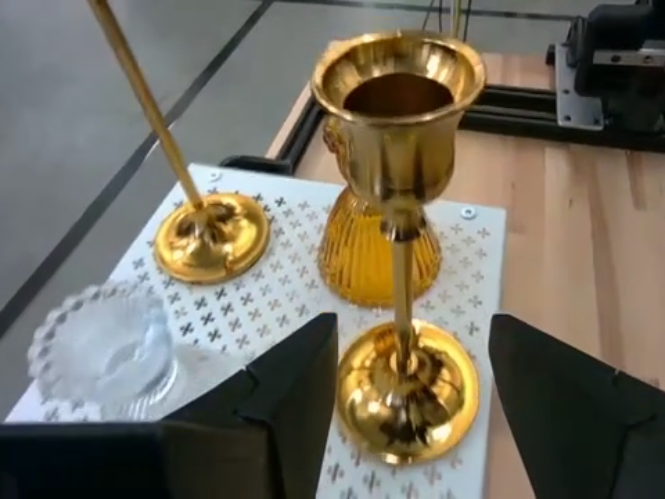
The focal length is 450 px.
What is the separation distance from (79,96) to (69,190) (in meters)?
0.68

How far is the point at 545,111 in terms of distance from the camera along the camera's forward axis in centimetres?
52.3

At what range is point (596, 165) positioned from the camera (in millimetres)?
466

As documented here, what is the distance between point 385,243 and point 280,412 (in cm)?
16.1

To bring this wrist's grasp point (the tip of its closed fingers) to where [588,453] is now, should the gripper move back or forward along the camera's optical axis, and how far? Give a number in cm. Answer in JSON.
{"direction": "back", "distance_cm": 4.5}

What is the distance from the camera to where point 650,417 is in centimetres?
5.6

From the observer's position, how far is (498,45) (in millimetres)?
2293

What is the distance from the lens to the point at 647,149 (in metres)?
0.47

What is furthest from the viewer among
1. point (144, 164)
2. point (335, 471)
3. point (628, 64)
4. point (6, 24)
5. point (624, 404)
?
point (6, 24)

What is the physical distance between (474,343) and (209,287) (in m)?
0.15

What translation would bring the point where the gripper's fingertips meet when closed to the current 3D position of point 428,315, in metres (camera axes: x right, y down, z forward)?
(0.029, 0.014, 0.120)

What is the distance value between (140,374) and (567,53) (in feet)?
2.04

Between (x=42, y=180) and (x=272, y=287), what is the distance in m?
2.01

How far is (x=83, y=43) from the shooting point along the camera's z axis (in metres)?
2.58

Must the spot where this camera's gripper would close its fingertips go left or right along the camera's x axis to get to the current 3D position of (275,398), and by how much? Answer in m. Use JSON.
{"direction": "left", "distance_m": 0.029}

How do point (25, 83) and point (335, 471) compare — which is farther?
point (25, 83)

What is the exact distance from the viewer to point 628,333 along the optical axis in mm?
346

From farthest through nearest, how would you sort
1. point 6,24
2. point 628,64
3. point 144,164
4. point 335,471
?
point 6,24, point 144,164, point 628,64, point 335,471

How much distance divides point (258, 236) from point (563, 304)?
0.882 ft

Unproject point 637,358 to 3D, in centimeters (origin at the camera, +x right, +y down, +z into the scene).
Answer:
(24.3, 8.7, 33.2)

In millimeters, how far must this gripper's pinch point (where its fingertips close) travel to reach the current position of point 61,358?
105

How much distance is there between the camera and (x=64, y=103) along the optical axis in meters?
2.24

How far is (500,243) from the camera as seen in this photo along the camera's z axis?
0.25 meters

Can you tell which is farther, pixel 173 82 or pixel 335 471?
pixel 173 82

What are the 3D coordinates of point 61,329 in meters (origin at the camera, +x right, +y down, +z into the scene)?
(-0.082, 0.024, 0.144)

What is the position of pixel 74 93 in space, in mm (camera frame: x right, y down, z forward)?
(-1238, -752, 2283)
